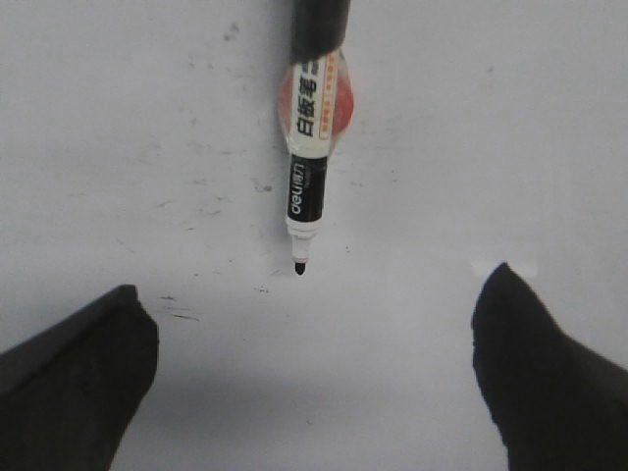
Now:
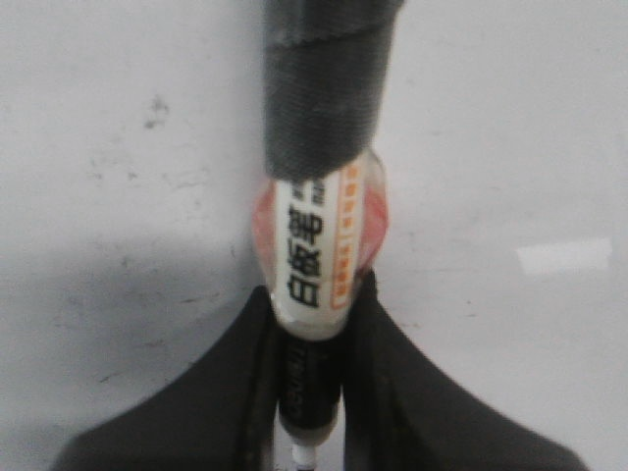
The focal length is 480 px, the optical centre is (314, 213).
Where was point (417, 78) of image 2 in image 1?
[372, 27]
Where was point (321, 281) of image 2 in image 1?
[314, 119]
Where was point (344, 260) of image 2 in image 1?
[327, 109]
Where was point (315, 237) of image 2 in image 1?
[312, 93]
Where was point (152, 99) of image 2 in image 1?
[231, 23]
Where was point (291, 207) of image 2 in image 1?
[301, 77]
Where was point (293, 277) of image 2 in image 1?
[300, 118]
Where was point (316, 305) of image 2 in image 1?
[311, 135]
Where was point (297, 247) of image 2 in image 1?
[303, 100]
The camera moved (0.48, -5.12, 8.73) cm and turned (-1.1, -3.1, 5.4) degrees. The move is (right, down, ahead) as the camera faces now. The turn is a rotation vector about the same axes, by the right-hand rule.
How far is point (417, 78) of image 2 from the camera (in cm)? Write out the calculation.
In image 1: (372, 27)
Lens distortion: small
Corrected for the turn = (372, 27) rotated by (1.1, 3.1, -5.4) degrees = (381, 9)
Disparity in y = 9 − 78 = -69 px
Pixels from centre = 9 − 213 = -204 px
Depth = (focal length × move down − pixels from centre × move ahead) / disparity = (480 × (-5.12) − (-204) × 8.73) / (-69) = (-2457.6 − (-1780.92)) / (-69) = -676.68 / (-69) = 9.8 cm
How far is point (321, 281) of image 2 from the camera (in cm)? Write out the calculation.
In image 1: (314, 119)
Lens distortion: small
Corrected for the turn = (314, 119) rotated by (1.1, 3.1, -5.4) degrees = (331, 109)
Disparity in y = 109 − 281 = -172 px
Pixels from centre = 109 − 213 = -104 px
Depth = (focal length × move down − pixels from centre × move ahead) / disparity = (480 × (-5.12) − (-104) × 8.73) / (-172) = (-2457.6 − (-907.92)) / (-172) = -1549.68 / (-172) = 9.0 cm
